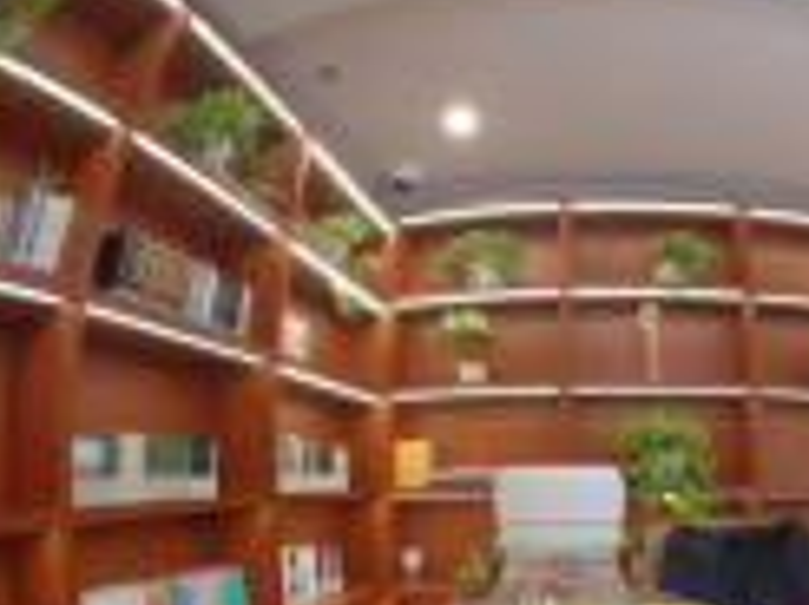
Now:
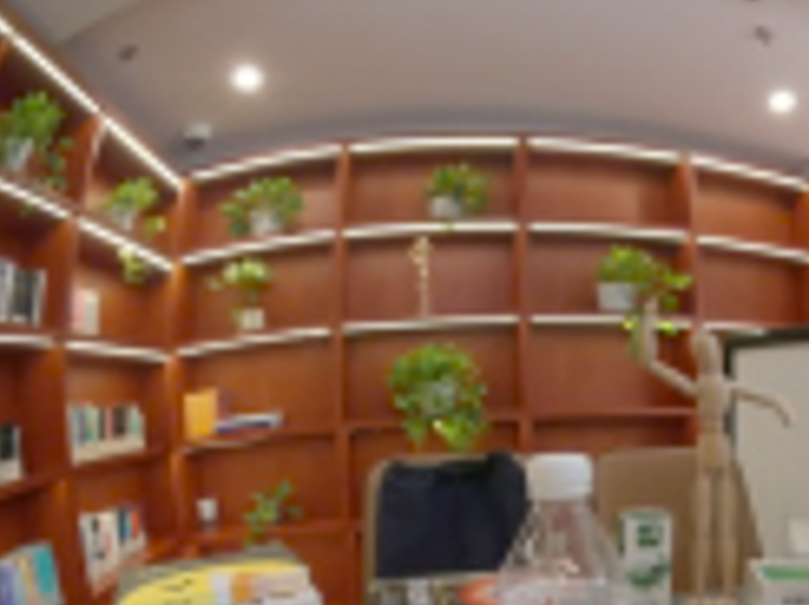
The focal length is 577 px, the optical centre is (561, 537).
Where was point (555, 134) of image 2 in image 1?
[771, 205]
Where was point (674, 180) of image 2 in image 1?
out of view
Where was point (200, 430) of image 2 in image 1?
[411, 479]
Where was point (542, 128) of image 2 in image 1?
[758, 197]
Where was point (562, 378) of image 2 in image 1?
[787, 453]
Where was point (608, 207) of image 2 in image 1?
out of view
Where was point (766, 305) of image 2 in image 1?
out of view
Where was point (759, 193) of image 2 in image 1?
out of view
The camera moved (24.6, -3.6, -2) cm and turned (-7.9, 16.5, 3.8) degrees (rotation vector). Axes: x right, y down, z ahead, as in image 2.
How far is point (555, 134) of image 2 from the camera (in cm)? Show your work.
Same point in image 1: (771, 205)
Lens distortion: too large to triangulate
Depth ≈ 214.7 cm
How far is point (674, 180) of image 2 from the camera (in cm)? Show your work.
Same point in image 1: out of view, so can't triangulate
Depth ≈ 236.2 cm
